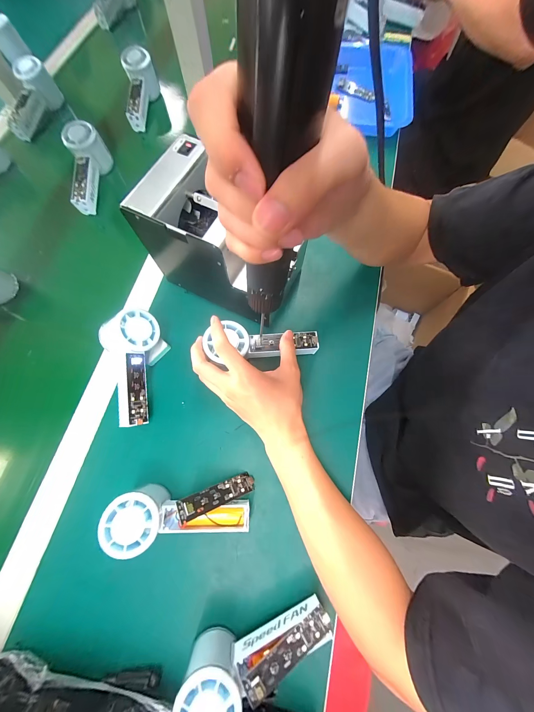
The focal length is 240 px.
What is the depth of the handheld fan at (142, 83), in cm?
50.2
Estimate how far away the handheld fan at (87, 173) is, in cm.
44.0
